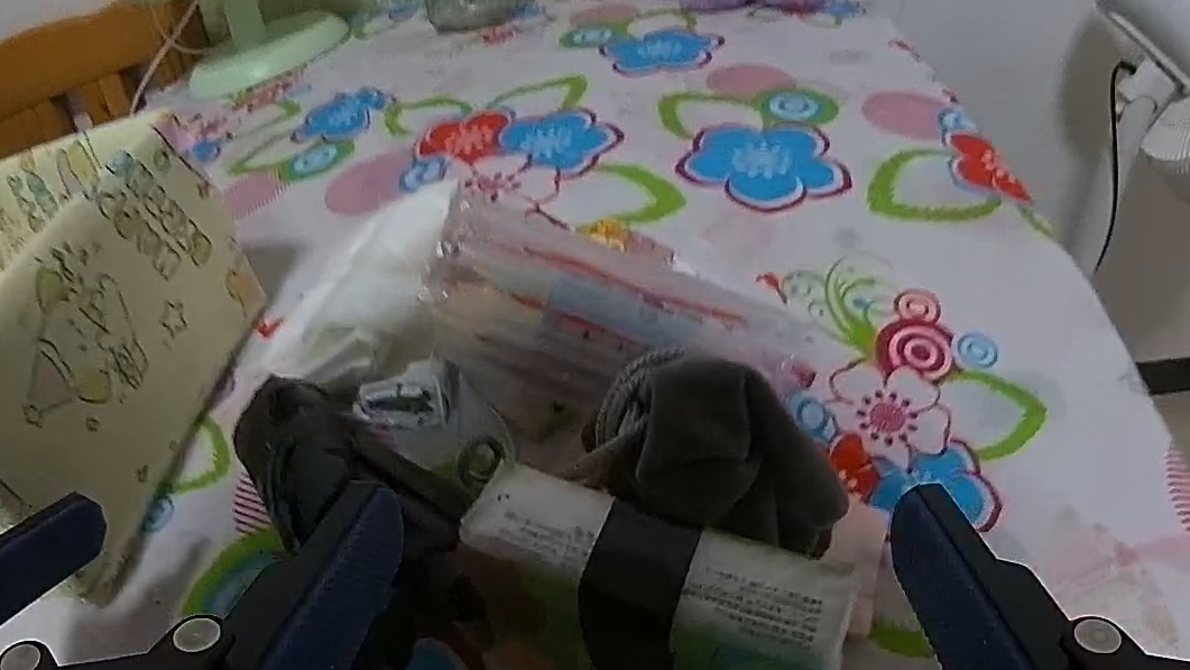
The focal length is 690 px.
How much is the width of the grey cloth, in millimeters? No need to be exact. 31 millimeters
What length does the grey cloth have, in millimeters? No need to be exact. 57 millimeters
